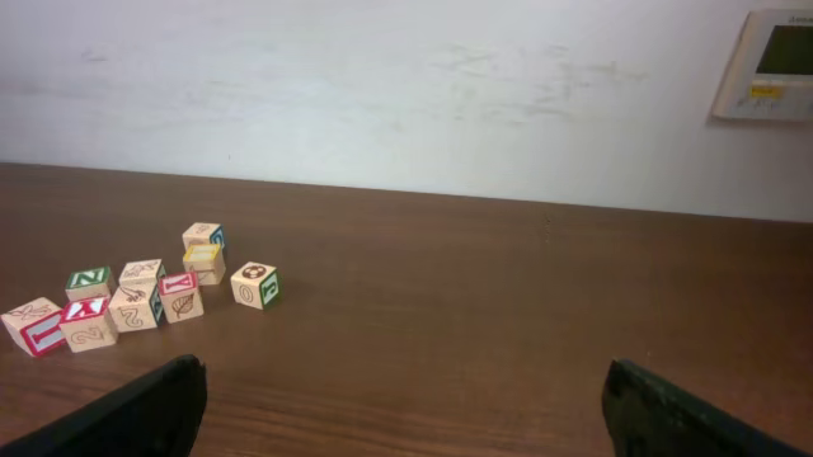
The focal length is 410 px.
In a Ken Burns effect going from the red-lettered block near (32,319) to the round symbol near (252,272), does the view drift right or left?
right

If x-coordinates increased from the right edge toward the left edge, would the red-lettered block near (32,319) have a lower x-coordinate than the round symbol near (252,272)?
no

